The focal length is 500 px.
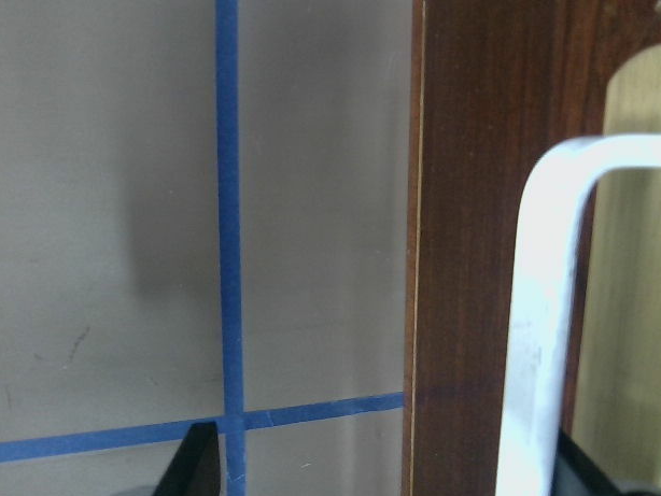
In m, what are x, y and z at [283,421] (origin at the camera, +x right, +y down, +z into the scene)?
(-0.025, 0.093, 0.267)

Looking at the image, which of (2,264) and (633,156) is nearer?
(633,156)

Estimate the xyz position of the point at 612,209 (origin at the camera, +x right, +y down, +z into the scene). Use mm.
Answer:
(88, -12, 155)

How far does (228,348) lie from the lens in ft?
0.82

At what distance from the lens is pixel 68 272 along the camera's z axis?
0.22 meters

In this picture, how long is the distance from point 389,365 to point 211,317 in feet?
0.34

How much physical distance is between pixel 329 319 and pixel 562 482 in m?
0.16

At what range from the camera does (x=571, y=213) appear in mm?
132

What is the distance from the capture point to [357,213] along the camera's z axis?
10.24 inches

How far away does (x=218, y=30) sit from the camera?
224mm

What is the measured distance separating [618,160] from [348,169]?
13.8 cm

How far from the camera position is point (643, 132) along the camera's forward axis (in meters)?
0.15

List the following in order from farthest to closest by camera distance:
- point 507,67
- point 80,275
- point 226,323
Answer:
point 226,323
point 80,275
point 507,67

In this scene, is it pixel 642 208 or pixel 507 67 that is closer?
pixel 642 208

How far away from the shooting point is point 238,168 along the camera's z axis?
23.7cm

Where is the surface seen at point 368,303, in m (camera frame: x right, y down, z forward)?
(0.021, 0.031, 0.271)

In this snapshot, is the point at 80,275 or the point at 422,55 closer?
the point at 422,55

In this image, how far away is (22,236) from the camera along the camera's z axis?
0.21m

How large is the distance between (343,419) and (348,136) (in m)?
0.15

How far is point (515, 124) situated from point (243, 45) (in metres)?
0.12

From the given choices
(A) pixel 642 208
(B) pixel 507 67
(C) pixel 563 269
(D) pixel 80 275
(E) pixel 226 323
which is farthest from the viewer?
(E) pixel 226 323

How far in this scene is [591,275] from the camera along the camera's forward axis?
0.16m

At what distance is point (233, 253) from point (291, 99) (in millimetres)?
80
